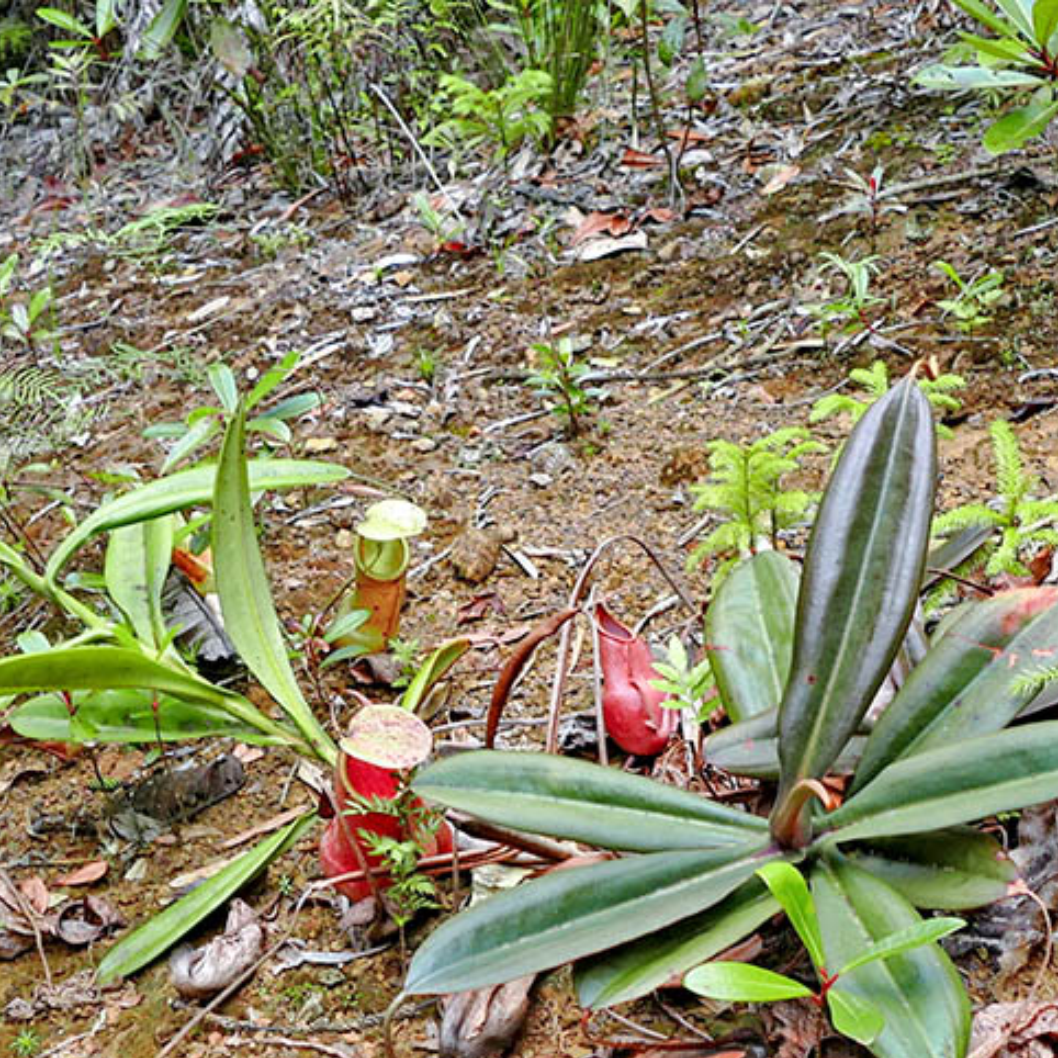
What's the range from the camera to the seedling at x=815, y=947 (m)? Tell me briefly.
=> Depth: 0.502 m.
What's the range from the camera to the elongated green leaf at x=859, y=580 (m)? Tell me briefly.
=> Depth: 0.565 m.
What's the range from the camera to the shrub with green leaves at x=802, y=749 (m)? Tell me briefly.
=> Depth: 0.568 m.
